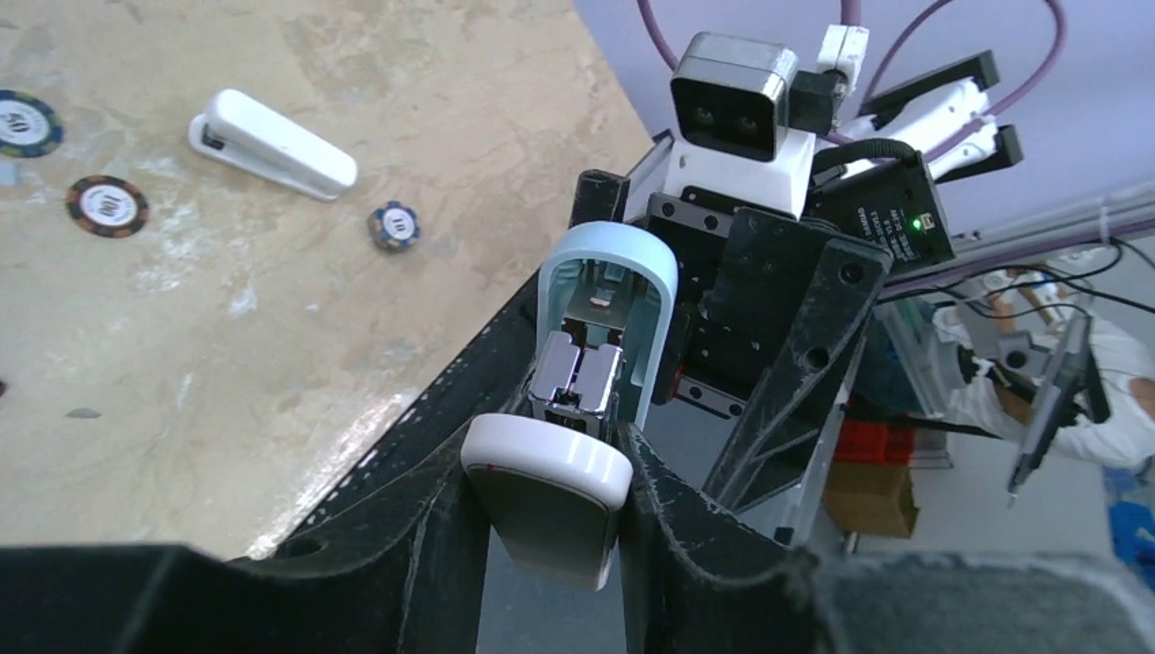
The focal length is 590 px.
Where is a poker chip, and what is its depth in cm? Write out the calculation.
Position in the image: (106, 203)
Endpoints: (106, 176), (106, 236)
Size in pixels = 236 - 176 = 60 px
Real size: about 3.8 cm
Distance from the camera = focal length * real size / size in pixels = 590 * 3.8 / 60 = 37.4 cm
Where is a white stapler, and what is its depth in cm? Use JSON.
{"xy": [243, 135], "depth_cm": 38.1}
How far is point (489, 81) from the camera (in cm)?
61.2
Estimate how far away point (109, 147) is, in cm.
36.9
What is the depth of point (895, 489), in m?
2.672
